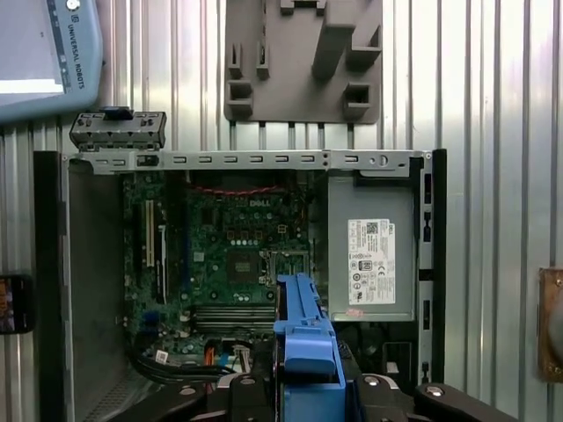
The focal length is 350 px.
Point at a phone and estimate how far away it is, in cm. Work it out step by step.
Location: (16, 287)
Edge pixels: (17, 275), (17, 333)
Span in the image = 333 - 275 = 58 px
Real span: about 7.9 cm
Depth = focal length * real span / span in the image = 350 * 7.9 / 58 = 47.7 cm
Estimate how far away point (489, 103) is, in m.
0.466
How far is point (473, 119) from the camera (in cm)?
46.7
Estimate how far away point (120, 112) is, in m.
0.335
